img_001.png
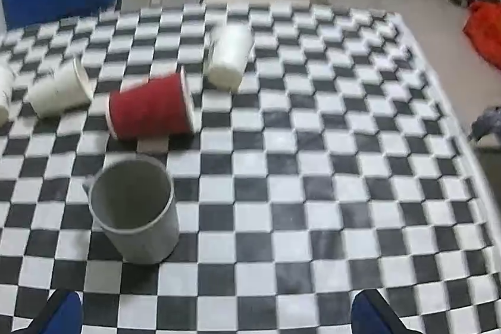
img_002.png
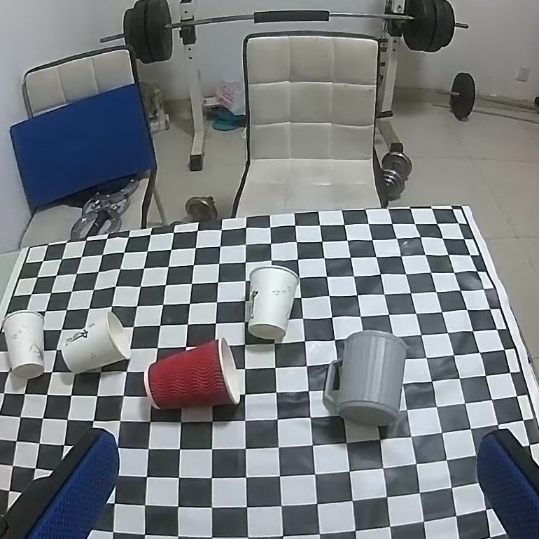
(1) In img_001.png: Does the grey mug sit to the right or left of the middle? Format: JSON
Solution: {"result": "left"}
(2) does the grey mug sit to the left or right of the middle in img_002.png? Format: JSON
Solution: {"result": "right"}
